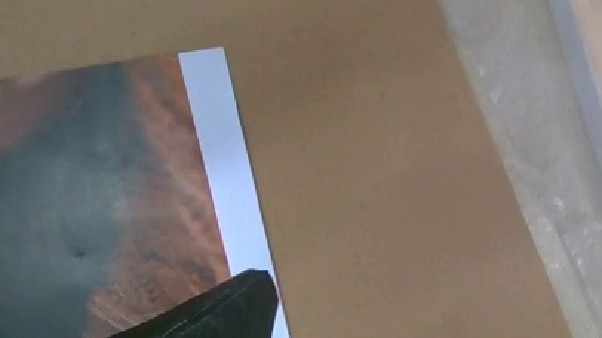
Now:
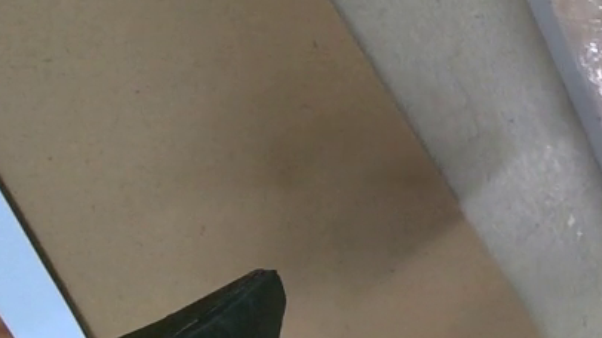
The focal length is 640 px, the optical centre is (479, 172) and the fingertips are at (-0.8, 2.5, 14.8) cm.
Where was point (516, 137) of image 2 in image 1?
[558, 170]
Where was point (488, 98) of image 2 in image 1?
[544, 143]
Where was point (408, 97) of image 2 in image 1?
[498, 136]
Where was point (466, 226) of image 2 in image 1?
[522, 225]
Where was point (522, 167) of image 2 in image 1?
[560, 191]
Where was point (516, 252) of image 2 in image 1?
[551, 248]
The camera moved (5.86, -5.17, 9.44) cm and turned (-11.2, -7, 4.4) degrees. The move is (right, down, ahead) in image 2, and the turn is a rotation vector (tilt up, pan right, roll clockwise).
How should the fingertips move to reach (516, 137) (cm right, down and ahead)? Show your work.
Match in image 1: (558, 170)
Lens distortion: small
Corrected for the turn = (558, 170) rotated by (11.2, 7, -4.4) degrees = (636, 32)
Parallax in x = 636 - 516 = 120 px
Pixels from centre = 636 - 479 = 157 px
Depth = (focal length × move right - pixels from centre × move ahead) / parallax = (640 × 5.86 - 157 × 9.44) / 120 = (3750.4 - 1482.08) / 120 = 2268.32 / 120 = 18.9 cm
Right of the camera = (x - centre x) × depth / focal length = (516 - 479) × 18.9 / 640 = 1.1 cm
Down from the camera = (y - centre y) × depth / focal length = (137 - 172) × 18.9 / 640 = -1.0 cm
From the fingertips = (right, down, depth) - fingertips = (1.1, -1.0, 18.9) - (-0.8, 2.5, 14.8) = (1.9, -3.5, 4.1) cm
Between the fingers? no
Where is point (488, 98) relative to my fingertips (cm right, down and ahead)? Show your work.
Match in image 1: (544, 143)
Lens distortion: small
Corrected for the turn = (544, 143) rotated by (11.2, 7, -4.4) degrees = (620, 5)
Parallax in x = 620 - 488 = 132 px
Pixels from centre = 620 - 479 = 141 px
Depth = (focal length × move right - pixels from centre × move ahead) / parallax = (640 × 5.86 - 141 × 9.44) / 132 = (3750.4 - 1331.04) / 132 = 2419.36 / 132 = 18.3 cm
Right of the camera = (x - centre x) × depth / focal length = (488 - 479) × 18.3 / 640 = 0.3 cm
Down from the camera = (y - centre y) × depth / focal length = (98 - 172) × 18.3 / 640 = -2.1 cm
From the fingertips = (right, down, depth) - fingertips = (0.3, -2.1, 18.3) - (-0.8, 2.5, 14.8) = (1.1, -4.6, 3.5) cm
Between the fingers? no
